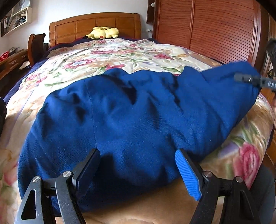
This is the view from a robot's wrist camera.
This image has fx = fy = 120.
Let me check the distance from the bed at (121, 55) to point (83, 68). 305mm
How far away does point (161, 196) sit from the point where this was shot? The camera is 105mm from point (161, 196).
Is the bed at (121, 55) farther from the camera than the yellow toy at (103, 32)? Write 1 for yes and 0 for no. 0
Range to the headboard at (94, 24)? It's 1302mm away.
